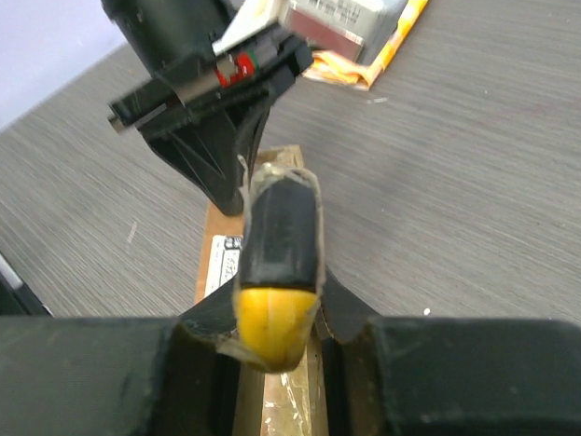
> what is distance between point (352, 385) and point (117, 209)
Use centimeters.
38.9 cm
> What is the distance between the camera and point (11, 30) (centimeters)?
52.8 cm
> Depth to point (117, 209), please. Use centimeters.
38.5 cm
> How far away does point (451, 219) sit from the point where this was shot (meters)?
0.307 m
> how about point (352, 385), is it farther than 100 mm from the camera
no
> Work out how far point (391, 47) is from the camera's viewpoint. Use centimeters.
42.3 cm
